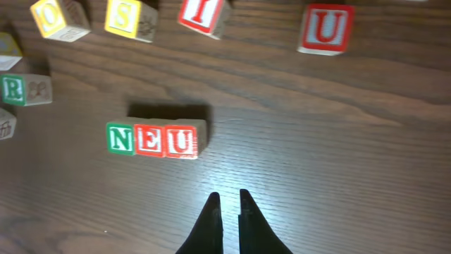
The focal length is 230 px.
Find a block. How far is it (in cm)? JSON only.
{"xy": [326, 29], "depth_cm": 15.8}
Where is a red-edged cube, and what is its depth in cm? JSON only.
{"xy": [204, 14], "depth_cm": 17.5}
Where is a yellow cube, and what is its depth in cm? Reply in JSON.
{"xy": [132, 17], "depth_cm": 18.8}
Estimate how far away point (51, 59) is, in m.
0.25
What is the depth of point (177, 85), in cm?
22.3
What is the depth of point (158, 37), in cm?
21.7
